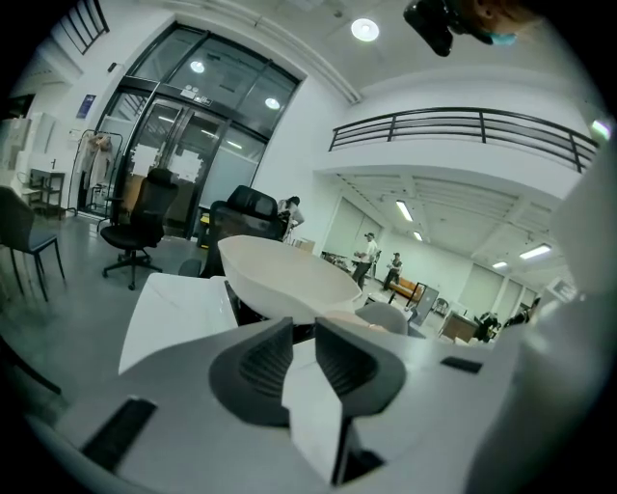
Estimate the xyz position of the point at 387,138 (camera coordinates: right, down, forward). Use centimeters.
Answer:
(141.1, -187.4, 200.8)

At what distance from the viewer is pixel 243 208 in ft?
2.986

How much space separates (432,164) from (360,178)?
6.235ft

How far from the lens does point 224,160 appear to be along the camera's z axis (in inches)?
92.13

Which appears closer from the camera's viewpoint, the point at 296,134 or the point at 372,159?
the point at 372,159

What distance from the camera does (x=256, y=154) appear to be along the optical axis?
2.635m

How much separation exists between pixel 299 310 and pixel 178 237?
324.5 cm

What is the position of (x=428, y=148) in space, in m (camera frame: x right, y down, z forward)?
(1.598, -1.277, 1.350)

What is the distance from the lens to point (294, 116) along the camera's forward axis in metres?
2.457

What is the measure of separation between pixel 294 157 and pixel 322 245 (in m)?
2.276

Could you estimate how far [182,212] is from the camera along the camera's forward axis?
220.8 cm

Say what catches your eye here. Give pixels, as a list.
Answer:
- pan [283, 276]

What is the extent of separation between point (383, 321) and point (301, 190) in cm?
297.2

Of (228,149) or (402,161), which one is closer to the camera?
(402,161)

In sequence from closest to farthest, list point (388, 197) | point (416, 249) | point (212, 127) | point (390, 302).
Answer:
point (390, 302)
point (212, 127)
point (388, 197)
point (416, 249)

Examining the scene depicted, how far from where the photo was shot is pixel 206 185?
2325mm

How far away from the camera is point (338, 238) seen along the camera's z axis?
14.424 ft

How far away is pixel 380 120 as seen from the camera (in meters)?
2.128
